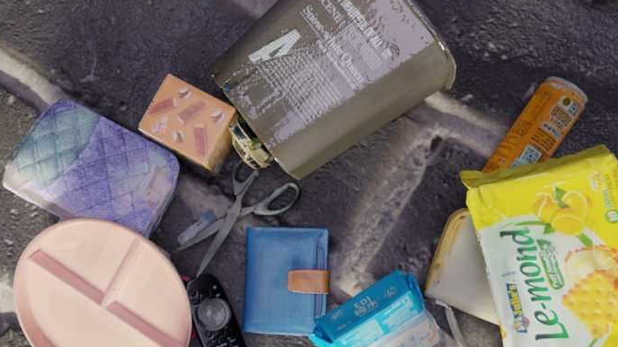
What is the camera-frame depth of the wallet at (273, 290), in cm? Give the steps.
Opposite edges: (285, 227), (285, 335)
Actual size across the line of sight ≈ 13.1 cm
Apparent size = 335 - 227 = 108 px
Focal length ≈ 830 px
Distance from the camera = focal length · actual size / apparent size = 830 · 13.1 / 108 = 100.7 cm
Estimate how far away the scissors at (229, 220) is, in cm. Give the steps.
Opposite edges: (195, 276), (294, 182)
Actual size across the line of sight ≈ 16.8 cm
Apparent size = √((294 - 195)² + (276 - 182)²) = 137 px
Distance from the camera = focal length · actual size / apparent size = 830 · 16.8 / 137 = 101.8 cm
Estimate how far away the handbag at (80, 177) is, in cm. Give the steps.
Opposite edges: (22, 140), (165, 210)
Actual size across the line of sight ≈ 19.6 cm
Apparent size = √((165 - 22)² + (210 - 140)²) = 159 px
Distance from the camera = focal length · actual size / apparent size = 830 · 19.6 / 159 = 102.3 cm
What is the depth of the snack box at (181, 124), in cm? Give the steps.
Opposite edges: (149, 103), (231, 149)
Actual size across the line of sight ≈ 11.4 cm
Apparent size = √((231 - 149)² + (149 - 103)²) = 94 px
Distance from the camera = focal length · actual size / apparent size = 830 · 11.4 / 94 = 100.7 cm
